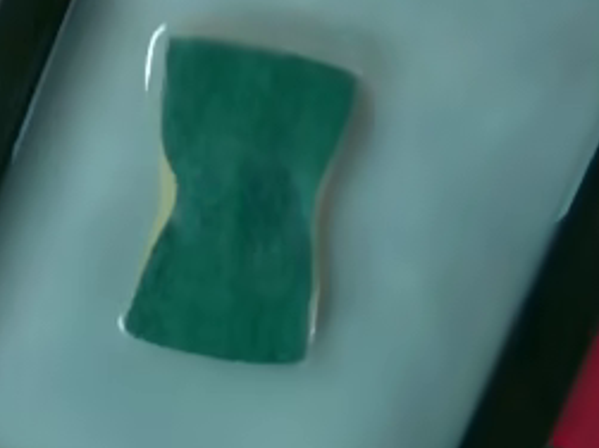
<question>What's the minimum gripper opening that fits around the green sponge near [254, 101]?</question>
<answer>approx. 4.4 centimetres</answer>
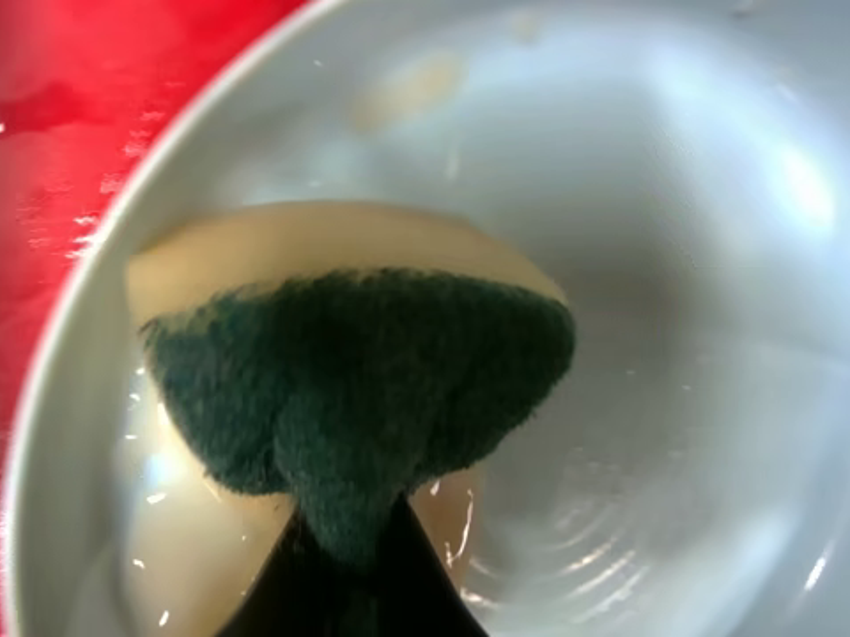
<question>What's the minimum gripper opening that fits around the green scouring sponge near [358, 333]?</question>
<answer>approx. 5.1 centimetres</answer>
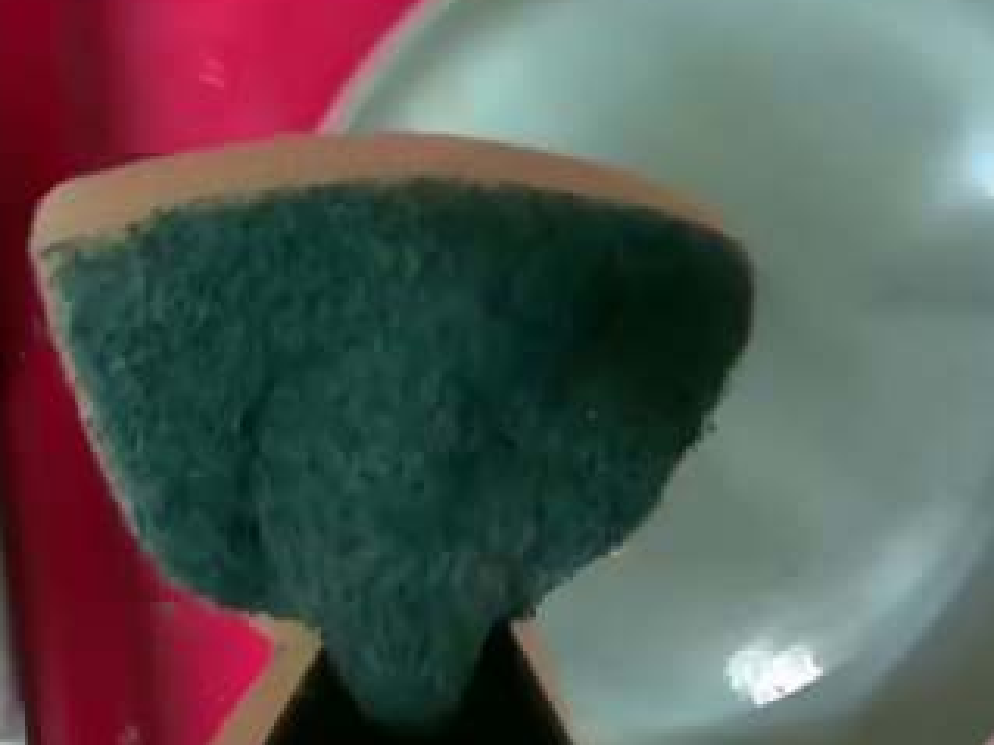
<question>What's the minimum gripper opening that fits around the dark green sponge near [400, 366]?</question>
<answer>approx. 5.0 centimetres</answer>
